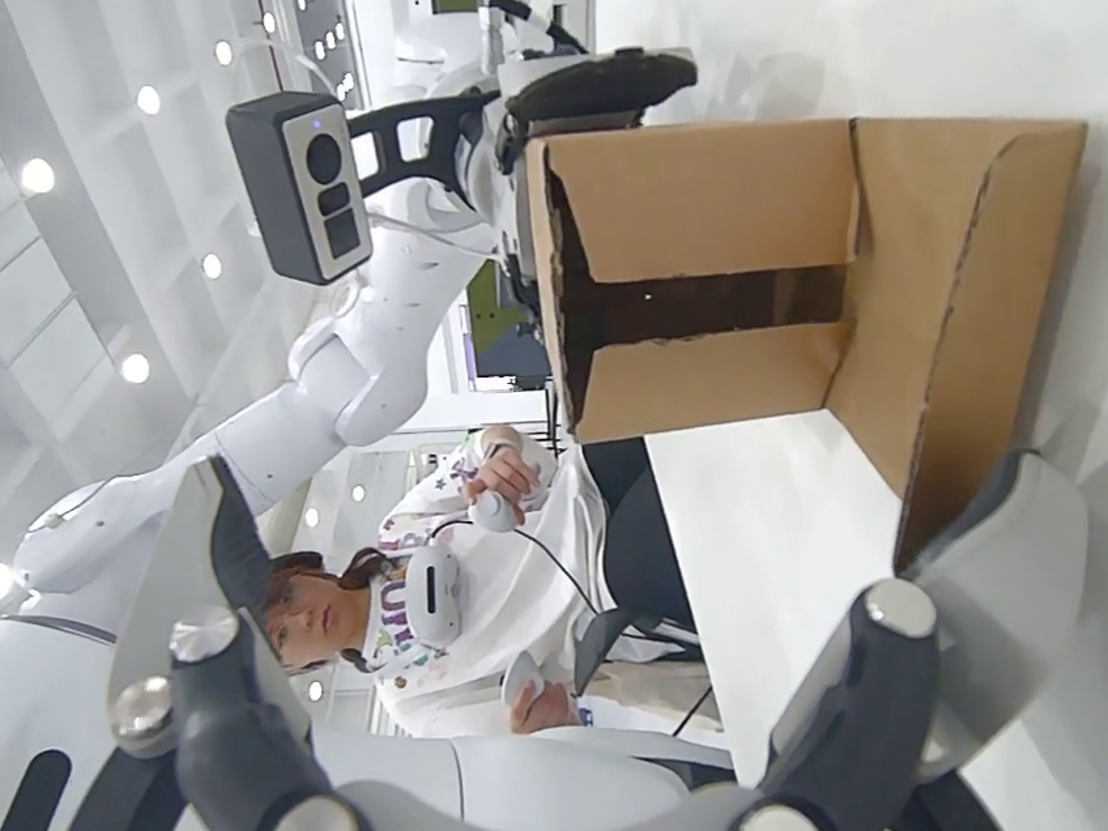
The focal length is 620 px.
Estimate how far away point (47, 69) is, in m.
3.884
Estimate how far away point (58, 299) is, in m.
4.174
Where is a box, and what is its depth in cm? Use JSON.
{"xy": [869, 271], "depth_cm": 14.5}
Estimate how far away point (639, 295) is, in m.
0.160
